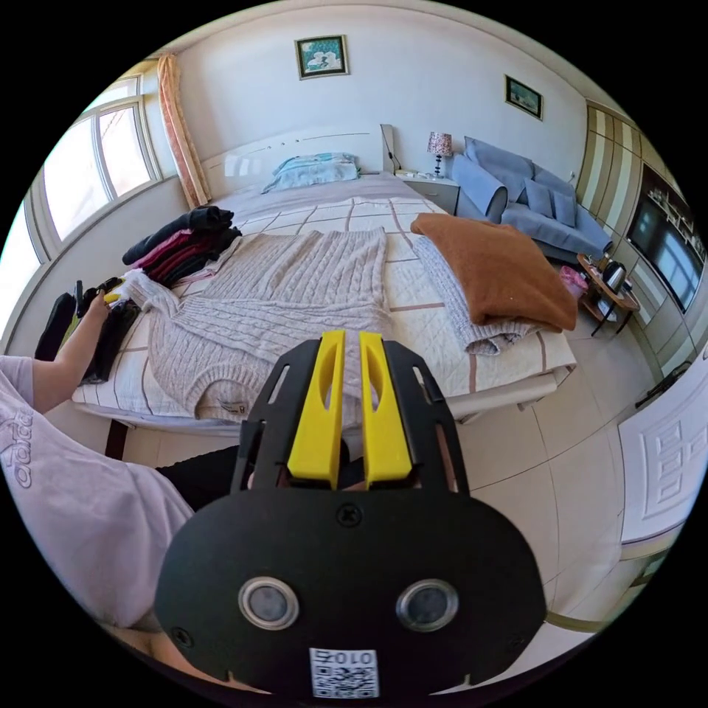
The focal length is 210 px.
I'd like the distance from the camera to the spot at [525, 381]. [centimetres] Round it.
39
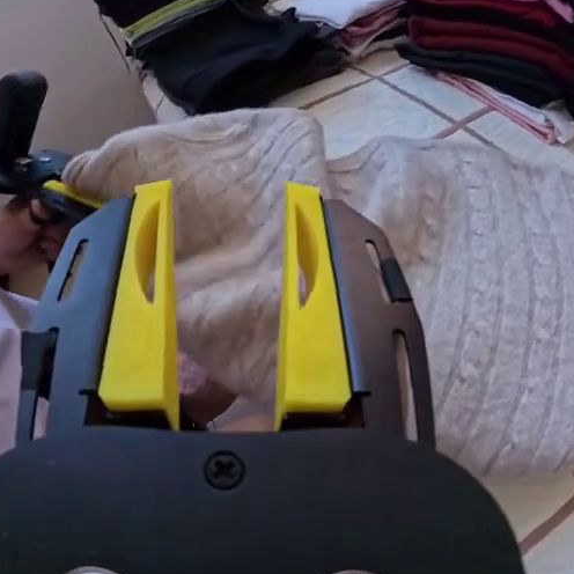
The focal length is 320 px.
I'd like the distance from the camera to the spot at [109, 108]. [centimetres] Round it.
95
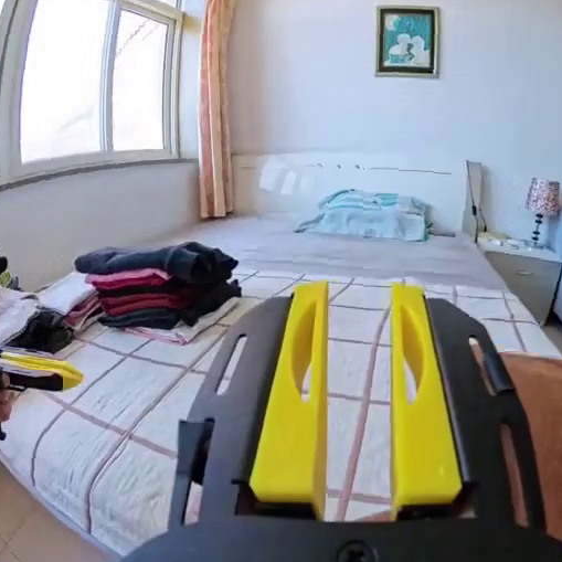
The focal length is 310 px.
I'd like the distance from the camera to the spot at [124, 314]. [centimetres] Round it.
78
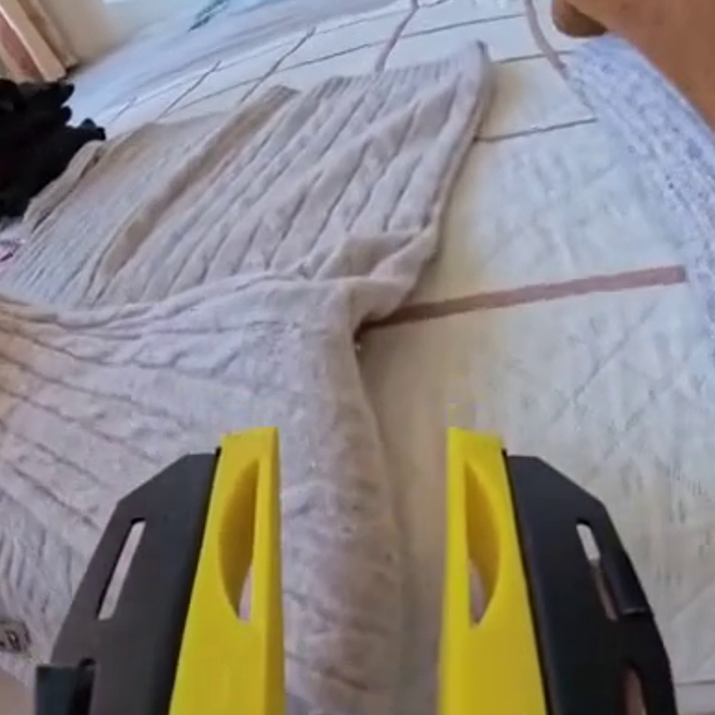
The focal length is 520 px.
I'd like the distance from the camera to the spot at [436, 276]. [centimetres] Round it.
27
